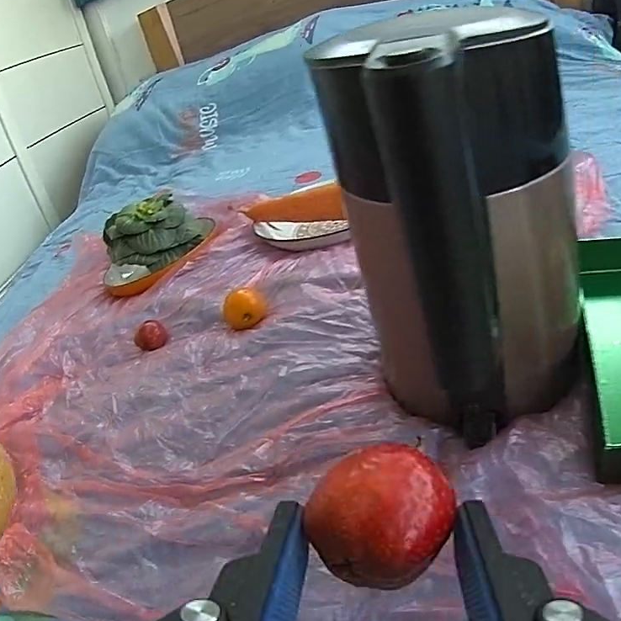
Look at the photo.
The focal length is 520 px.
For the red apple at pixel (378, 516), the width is three centimetres.
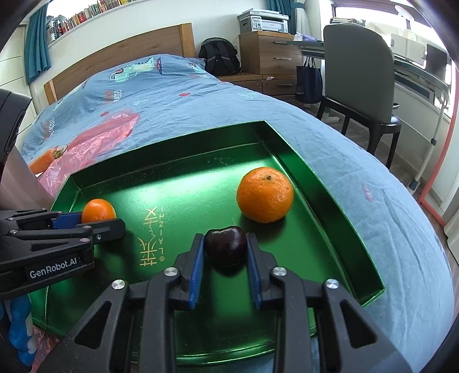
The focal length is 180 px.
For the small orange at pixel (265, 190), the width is four centimetres.
